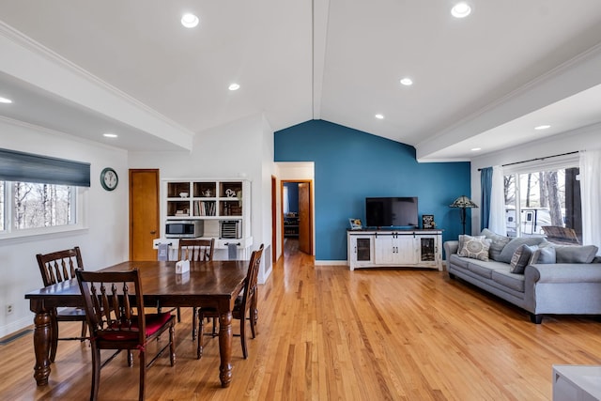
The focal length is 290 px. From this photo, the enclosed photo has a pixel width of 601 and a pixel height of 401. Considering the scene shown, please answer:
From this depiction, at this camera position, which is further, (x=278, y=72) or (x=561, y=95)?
(x=278, y=72)

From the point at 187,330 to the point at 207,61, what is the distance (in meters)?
2.90

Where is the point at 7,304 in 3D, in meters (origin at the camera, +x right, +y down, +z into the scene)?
(-3.15, 1.12, 3.14)

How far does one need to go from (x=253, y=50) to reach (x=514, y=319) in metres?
4.29

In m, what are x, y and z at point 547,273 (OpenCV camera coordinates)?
(2.74, 0.82, 3.25)

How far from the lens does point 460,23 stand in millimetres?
2486

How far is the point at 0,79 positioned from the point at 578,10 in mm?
4092

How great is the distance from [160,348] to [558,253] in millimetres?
4634

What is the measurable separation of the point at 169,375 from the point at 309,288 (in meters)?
2.64

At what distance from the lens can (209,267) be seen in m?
3.12

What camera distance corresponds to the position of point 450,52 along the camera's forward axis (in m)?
2.90

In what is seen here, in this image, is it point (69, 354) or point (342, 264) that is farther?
point (342, 264)

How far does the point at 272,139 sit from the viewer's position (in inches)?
252

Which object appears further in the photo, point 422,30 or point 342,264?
point 342,264

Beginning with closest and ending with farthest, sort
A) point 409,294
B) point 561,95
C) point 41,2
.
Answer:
point 41,2 → point 561,95 → point 409,294

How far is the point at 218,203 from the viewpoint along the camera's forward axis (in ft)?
15.7

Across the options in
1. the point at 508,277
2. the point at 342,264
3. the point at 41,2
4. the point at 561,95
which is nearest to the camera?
the point at 41,2

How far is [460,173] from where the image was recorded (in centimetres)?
627

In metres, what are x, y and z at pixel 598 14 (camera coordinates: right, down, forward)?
(2.07, -1.29, 2.02)

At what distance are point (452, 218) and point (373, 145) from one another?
2314 millimetres

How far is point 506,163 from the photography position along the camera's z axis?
5.15 meters

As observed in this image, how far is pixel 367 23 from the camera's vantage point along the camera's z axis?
2.82 meters

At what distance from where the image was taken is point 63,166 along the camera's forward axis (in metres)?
3.77
